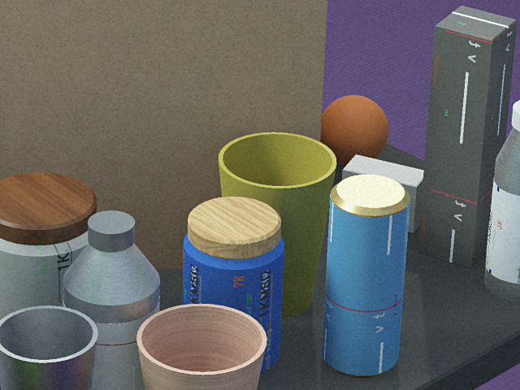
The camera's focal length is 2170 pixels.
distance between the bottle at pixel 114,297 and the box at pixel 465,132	0.33 m
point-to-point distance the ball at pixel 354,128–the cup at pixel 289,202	0.24 m
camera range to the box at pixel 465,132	1.57 m
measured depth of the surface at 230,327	1.40 m
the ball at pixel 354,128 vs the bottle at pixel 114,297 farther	the ball
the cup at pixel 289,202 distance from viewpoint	1.49 m
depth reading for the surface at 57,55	1.51 m
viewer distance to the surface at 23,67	1.51 m
